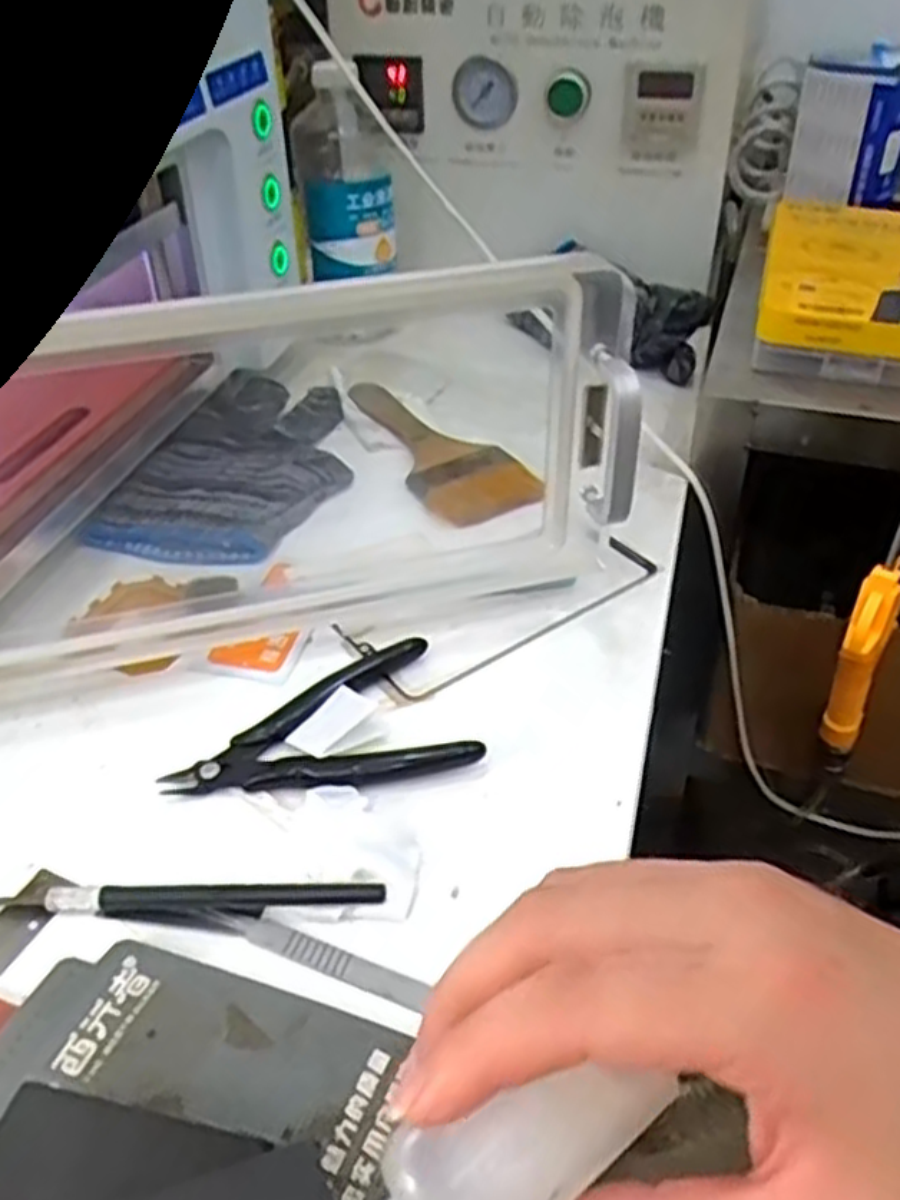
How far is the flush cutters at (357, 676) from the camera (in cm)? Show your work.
Opposite edges: (157, 780), (483, 746)
Actual size across the line of sight ≈ 13.2 cm
Apparent size = √((483 − 157)² + (780 − 746)²) = 328 px
Focal length ≈ 950 px
Depth = focal length × actual size ÷ apparent size = 950 × 13.2 ÷ 328 = 38.2 cm
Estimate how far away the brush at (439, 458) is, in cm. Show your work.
Opposite edges: (349, 397), (543, 497)
Actual size across the line of sight ≈ 12.7 cm
Apparent size = √((543 − 349)² + (497 − 397)²) = 218 px
Depth = focal length × actual size ÷ apparent size = 950 × 12.7 ÷ 218 = 55.3 cm
